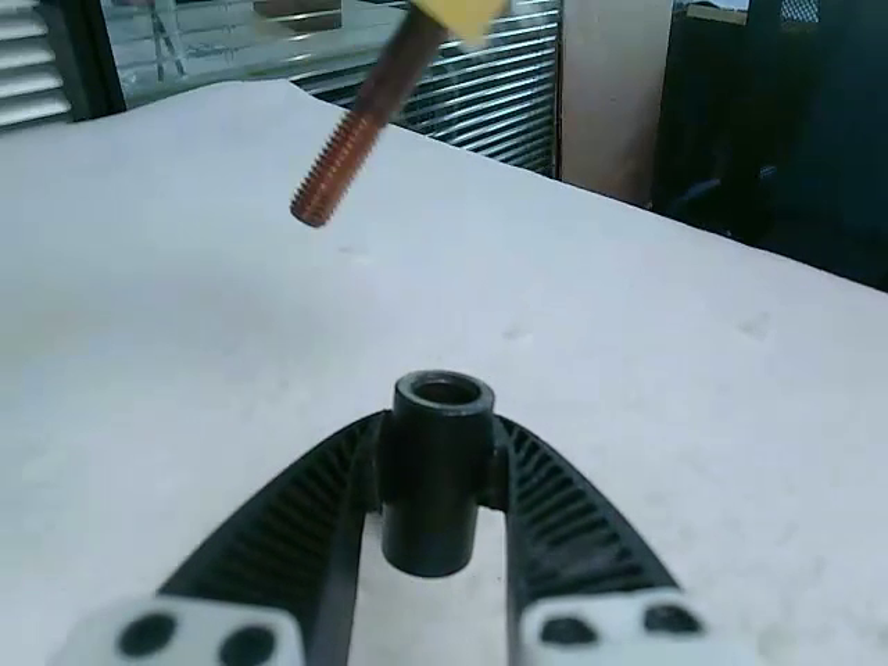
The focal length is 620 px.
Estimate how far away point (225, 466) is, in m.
0.261
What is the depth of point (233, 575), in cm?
8.5
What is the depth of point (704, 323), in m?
0.363
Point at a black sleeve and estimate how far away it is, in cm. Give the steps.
Location: (433, 518)
Opposite edges: (437, 371), (437, 577)
Span in pixels = 577 - 371 = 206 px
Physical span ≈ 4.3 cm
Distance from the camera = focal length · physical span / span in pixels = 620 · 4.3 / 206 = 12.9 cm
